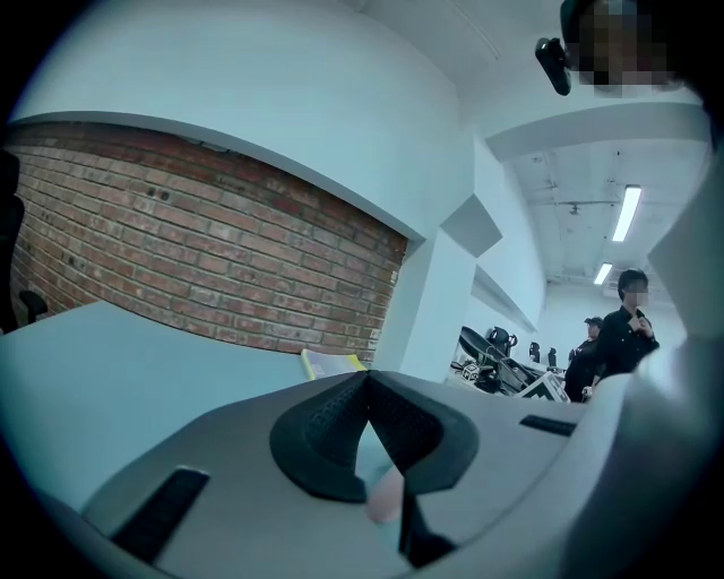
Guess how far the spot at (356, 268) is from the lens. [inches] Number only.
29.9
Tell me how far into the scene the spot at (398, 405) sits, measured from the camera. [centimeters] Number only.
7.6
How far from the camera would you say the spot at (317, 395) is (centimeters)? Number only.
7.5
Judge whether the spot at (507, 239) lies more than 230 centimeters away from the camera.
No.
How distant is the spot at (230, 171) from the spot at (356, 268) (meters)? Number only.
0.645
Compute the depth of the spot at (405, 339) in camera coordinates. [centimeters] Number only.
72.7
